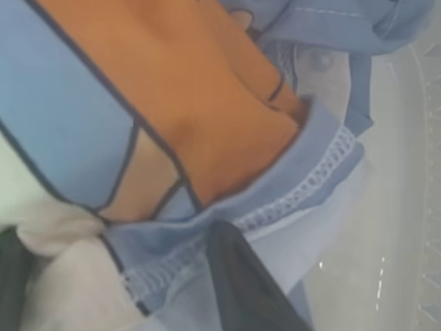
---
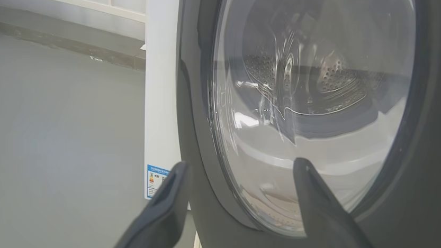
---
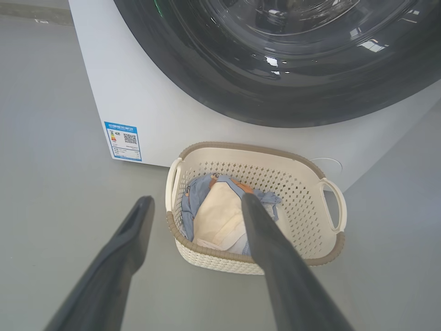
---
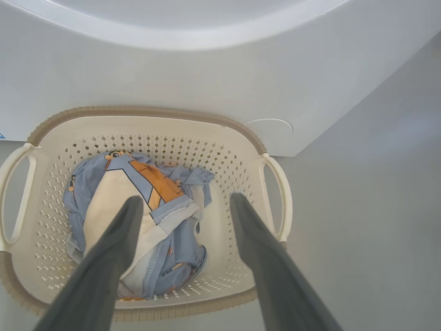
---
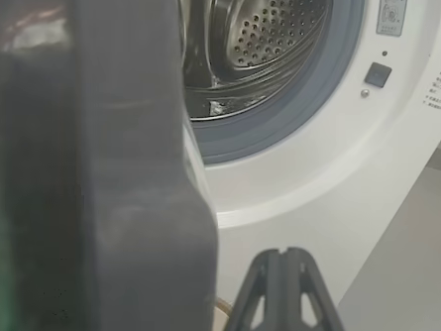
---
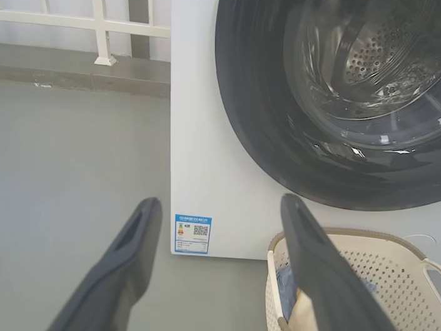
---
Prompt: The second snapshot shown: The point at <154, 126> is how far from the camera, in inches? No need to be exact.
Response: 21 inches.

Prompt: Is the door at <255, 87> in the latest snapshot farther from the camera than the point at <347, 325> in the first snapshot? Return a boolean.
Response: True

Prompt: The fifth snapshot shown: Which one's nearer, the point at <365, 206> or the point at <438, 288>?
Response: The point at <365, 206>.

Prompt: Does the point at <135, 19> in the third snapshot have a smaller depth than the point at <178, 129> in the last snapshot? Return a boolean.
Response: True

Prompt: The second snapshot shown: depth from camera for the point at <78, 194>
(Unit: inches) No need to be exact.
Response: 25 inches.

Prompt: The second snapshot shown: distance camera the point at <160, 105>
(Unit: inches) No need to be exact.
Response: 20 inches.

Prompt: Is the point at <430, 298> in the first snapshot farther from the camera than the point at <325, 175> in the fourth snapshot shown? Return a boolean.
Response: False

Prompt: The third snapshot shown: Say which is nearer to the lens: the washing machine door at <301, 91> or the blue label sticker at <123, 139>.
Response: The washing machine door.

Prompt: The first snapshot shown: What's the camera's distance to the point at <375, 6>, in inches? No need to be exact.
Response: 5 inches.

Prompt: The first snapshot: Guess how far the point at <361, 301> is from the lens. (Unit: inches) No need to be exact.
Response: 7 inches.

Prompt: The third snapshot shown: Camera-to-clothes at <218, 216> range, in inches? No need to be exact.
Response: 16 inches.

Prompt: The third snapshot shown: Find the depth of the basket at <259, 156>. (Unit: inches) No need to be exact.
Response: 18 inches.

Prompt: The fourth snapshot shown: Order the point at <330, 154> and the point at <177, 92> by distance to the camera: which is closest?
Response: The point at <177, 92>.

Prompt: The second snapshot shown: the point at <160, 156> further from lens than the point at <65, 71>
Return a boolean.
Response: False

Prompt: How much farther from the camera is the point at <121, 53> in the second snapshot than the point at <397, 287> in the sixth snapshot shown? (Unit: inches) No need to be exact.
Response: 27 inches.

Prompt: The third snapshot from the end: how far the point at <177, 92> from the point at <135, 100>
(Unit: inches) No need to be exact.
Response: 2 inches.

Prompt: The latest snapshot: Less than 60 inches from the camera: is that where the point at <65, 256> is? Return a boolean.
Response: True

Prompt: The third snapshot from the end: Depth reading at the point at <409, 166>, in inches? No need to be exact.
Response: 22 inches.

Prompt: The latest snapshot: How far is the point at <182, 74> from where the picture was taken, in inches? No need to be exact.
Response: 15 inches.

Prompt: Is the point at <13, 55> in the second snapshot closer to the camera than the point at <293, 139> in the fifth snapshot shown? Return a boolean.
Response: False

